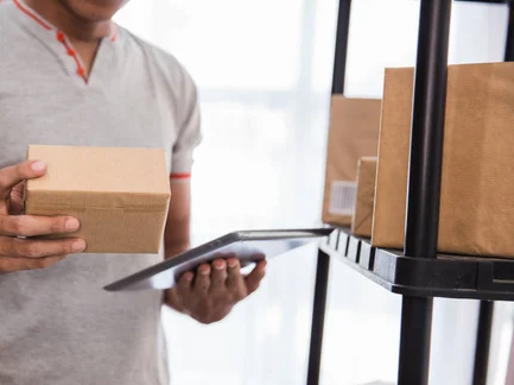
What's the actual width across the brown cardboard box at (103, 195)? Answer in a sentence.
My estimate is 14.9 cm.
how big is the tablet computer lengthwise
Tell me briefly.
Looks like 27.2 cm.
the depth at the brown cardboard box at (103, 195)? Tell me briefly.
About 108.1 cm from the camera.
